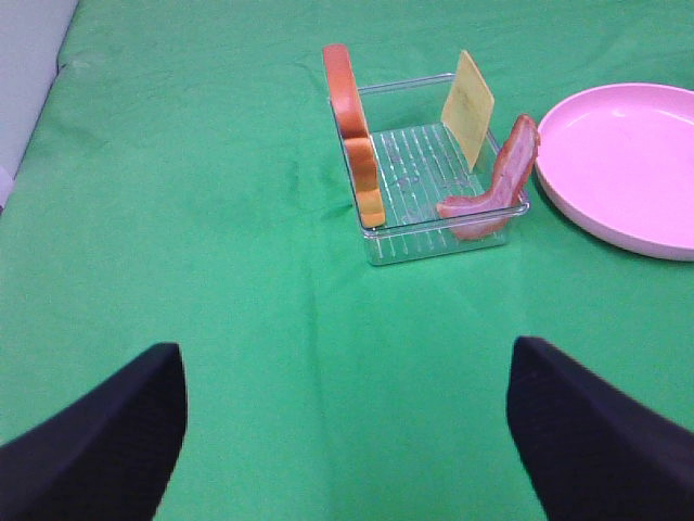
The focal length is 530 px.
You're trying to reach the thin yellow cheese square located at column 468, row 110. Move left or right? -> Horizontally, the thin yellow cheese square located at column 468, row 110 is offset from the gripper to the right.
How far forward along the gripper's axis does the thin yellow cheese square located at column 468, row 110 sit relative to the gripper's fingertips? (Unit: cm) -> The thin yellow cheese square located at column 468, row 110 lies ahead of the gripper tips, along the gripper axis, by 40.8 centimetres.
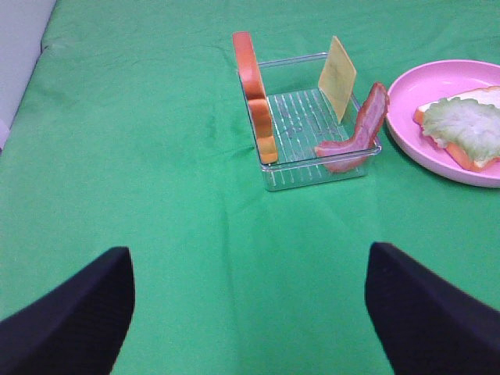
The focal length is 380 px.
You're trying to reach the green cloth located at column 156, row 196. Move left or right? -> Horizontally, the green cloth located at column 156, row 196 is offset from the gripper to the left.
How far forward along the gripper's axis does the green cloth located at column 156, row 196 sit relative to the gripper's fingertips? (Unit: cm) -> The green cloth located at column 156, row 196 lies ahead of the gripper tips, along the gripper axis, by 31.5 centimetres.
